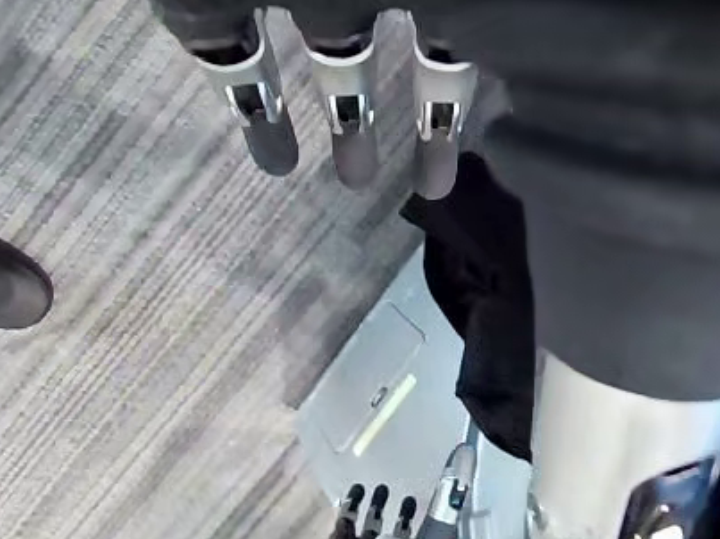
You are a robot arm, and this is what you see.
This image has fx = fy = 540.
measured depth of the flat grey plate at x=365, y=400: 0.502 m.
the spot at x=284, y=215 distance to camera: 0.527 m.
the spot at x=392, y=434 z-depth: 0.452 m.
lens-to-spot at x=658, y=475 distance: 0.073 m.
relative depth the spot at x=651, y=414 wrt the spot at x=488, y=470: -0.295 m.
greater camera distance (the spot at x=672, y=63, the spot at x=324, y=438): The spot at x=324, y=438.
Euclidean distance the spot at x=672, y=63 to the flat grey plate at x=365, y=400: 0.471 m.
